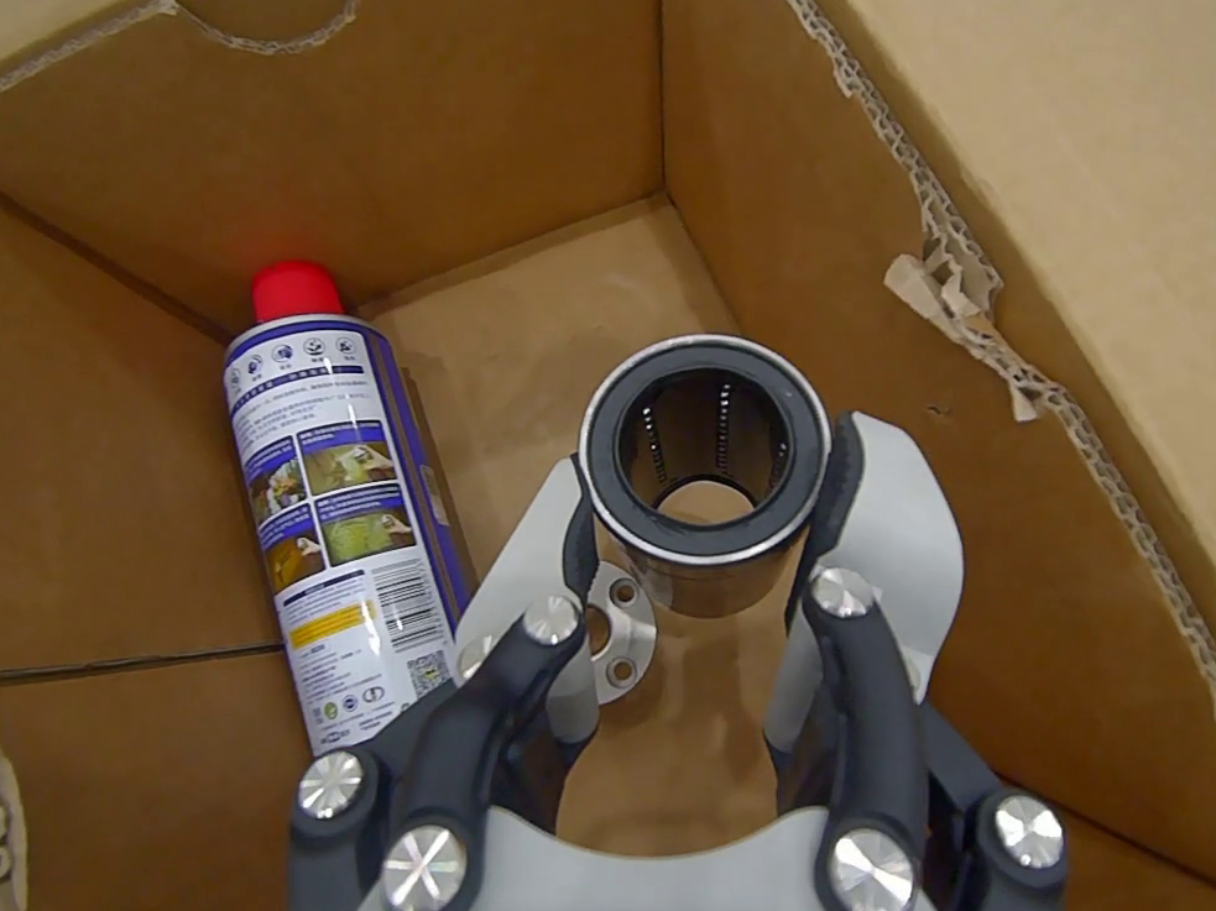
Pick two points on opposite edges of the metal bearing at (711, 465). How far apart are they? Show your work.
Physical span ≈ 4.7 cm
Edge pixels: (612, 535), (816, 393)
Span in the image = sqrt((816 - 612)^2 + (535 - 393)^2) = 249 px
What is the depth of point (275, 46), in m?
0.160
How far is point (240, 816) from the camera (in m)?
0.159
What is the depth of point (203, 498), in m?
0.202
